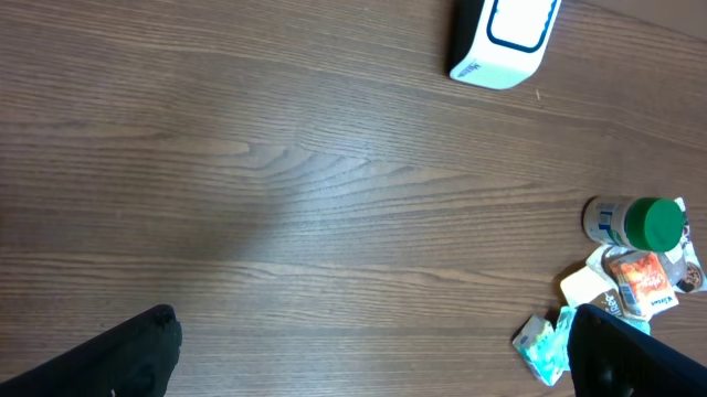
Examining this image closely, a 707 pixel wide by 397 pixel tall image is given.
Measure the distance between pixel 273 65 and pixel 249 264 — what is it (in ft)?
0.689

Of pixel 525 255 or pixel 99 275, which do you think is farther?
pixel 525 255

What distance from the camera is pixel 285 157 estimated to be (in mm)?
382

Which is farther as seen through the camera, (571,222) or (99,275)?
(571,222)

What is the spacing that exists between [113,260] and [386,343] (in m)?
0.301

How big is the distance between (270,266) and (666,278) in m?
0.503

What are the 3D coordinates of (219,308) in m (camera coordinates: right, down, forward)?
(-0.140, 0.112, 0.368)

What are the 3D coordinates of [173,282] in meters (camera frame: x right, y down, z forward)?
(-0.180, 0.083, 0.355)

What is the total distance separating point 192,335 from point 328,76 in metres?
0.307

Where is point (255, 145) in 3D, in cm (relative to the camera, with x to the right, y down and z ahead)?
(-10.3, -5.7, 37.3)

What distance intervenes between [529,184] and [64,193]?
51.7 centimetres

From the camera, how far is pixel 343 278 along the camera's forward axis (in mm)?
403

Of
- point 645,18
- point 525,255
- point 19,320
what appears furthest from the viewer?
point 645,18

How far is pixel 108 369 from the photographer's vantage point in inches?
2.72

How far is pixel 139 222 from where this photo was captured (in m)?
0.345

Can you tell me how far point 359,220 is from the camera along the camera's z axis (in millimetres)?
406

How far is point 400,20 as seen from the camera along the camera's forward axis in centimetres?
41.3

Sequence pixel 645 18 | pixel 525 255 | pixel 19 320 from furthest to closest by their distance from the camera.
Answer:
1. pixel 645 18
2. pixel 525 255
3. pixel 19 320

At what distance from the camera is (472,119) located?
0.443 metres

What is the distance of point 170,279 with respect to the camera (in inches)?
13.95

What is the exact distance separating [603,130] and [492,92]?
0.190 meters

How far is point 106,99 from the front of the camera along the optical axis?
33.4 cm
